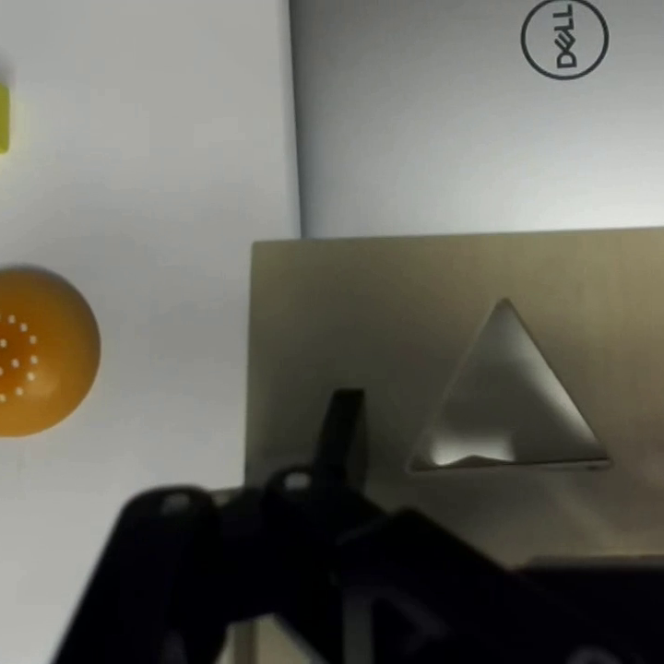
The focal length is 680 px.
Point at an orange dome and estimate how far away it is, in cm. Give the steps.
Position in the image: (11, 353)
Edges: (12, 268), (12, 435)
Span in pixels = 435 - 268 = 167 px
Actual span ~ 6.8 cm
Distance = focal length * actual span / span in pixels = 680 * 6.8 / 167 = 27.7 cm
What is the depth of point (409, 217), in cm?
27.1
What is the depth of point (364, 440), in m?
0.153
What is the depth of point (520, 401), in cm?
16.1
